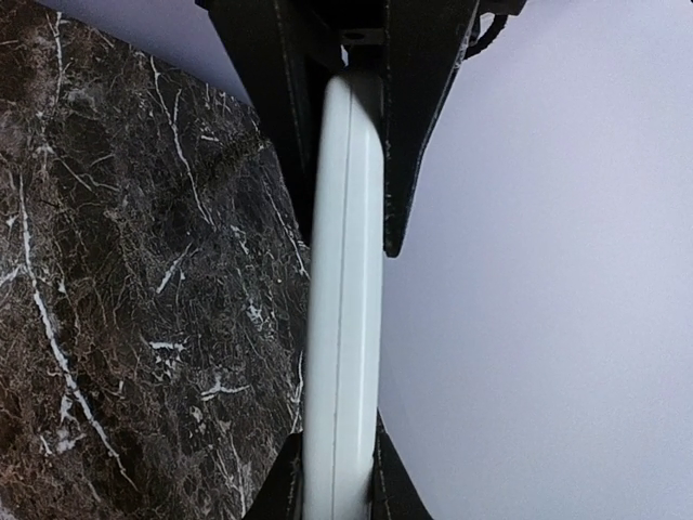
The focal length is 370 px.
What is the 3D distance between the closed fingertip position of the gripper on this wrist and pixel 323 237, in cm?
5.9

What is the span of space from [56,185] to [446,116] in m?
0.616

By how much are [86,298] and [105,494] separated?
0.160 m

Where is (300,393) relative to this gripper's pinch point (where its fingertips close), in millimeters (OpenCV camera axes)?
(-46, 120, 365)

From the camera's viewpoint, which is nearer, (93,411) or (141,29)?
(93,411)

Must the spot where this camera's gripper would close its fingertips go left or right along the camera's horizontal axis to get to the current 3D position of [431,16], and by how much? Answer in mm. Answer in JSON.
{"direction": "right", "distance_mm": 19}

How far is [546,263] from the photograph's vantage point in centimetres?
54.0

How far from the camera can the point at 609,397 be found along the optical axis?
18.49 inches

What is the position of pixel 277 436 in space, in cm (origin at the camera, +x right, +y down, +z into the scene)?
(-6.7, 20.1, 39.1)

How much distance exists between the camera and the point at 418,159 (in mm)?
86

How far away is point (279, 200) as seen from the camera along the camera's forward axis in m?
0.612

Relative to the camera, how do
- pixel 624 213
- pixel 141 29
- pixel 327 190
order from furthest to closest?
pixel 624 213, pixel 141 29, pixel 327 190

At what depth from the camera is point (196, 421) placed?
31.0 centimetres

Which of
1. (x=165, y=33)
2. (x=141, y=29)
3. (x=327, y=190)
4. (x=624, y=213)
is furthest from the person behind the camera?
(x=624, y=213)

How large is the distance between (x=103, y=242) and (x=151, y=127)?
183 millimetres

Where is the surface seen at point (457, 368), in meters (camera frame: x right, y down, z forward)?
(0.208, 0.185, 0.594)

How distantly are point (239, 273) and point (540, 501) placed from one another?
640 mm

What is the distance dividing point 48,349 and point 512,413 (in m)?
0.641

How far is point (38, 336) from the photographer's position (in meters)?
0.213

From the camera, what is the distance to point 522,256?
22.04 inches

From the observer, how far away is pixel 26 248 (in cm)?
22.6

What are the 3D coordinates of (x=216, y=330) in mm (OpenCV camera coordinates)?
(-130, 76, 383)

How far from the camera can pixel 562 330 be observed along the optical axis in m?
0.520

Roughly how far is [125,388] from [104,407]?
0.027 m

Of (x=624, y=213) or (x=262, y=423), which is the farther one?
(x=624, y=213)

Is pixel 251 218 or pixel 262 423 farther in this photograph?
pixel 251 218

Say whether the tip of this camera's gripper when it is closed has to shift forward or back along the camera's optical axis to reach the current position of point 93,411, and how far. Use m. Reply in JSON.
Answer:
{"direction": "forward", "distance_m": 0.136}
